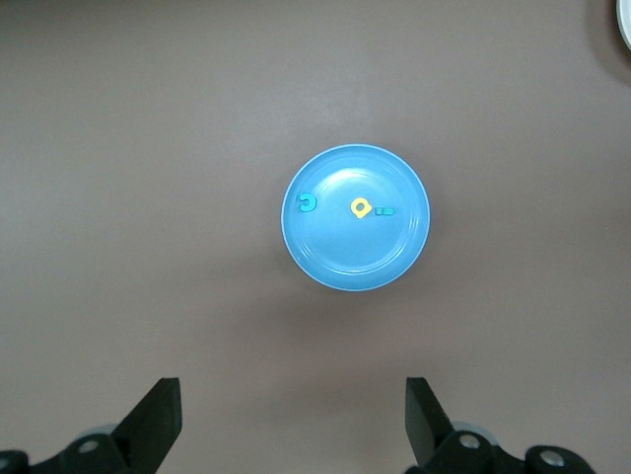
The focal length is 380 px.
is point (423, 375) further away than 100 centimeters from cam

no

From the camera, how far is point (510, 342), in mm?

565 millimeters

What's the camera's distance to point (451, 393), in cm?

58.1 centimeters

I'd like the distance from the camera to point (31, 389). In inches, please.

23.0 inches

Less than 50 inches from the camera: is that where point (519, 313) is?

yes

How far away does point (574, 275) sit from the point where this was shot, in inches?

21.5 inches

